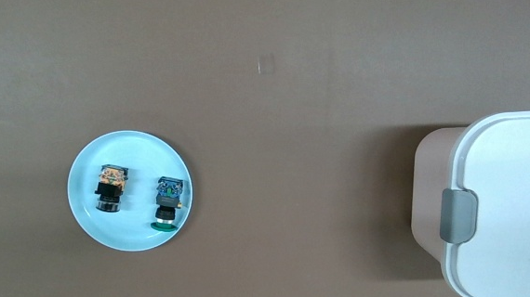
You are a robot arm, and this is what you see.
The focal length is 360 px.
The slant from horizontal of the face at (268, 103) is 0°.
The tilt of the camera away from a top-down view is 8°.
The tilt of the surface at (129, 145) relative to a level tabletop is 4°.
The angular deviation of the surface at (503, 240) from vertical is 89°.
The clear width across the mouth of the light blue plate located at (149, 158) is 17.5 centimetres.
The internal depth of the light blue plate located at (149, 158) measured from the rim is 1.6 centimetres.
